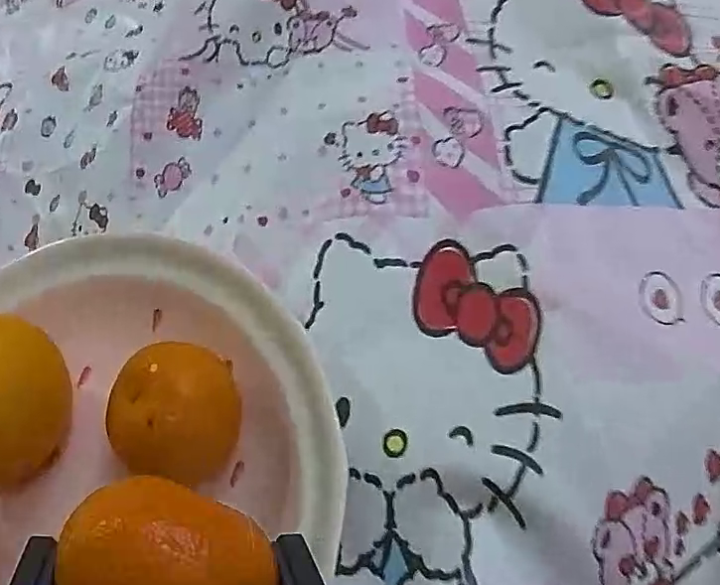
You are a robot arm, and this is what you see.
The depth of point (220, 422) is 0.17 metres.
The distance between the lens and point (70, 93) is 0.25 metres.
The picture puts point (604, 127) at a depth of 0.20 metres.
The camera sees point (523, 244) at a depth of 0.19 metres.
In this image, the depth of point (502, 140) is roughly 0.21 metres.
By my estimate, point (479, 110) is 0.22 metres from the camera.
